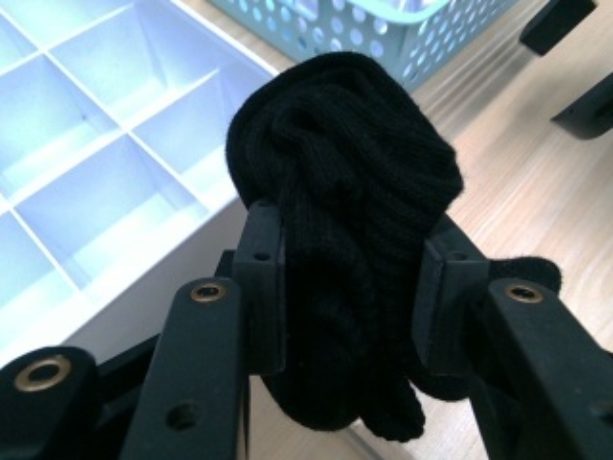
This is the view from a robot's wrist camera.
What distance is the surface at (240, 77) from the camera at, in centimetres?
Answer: Its depth is about 21.7 centimetres.
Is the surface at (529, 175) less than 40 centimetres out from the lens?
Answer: Yes
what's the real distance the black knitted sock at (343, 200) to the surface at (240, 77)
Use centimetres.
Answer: I'd say 15.6 centimetres.
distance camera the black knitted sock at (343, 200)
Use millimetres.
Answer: 85 millimetres.
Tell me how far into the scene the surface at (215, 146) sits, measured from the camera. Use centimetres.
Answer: I'd say 26.9 centimetres.
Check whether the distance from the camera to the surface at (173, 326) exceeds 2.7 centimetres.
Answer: Yes
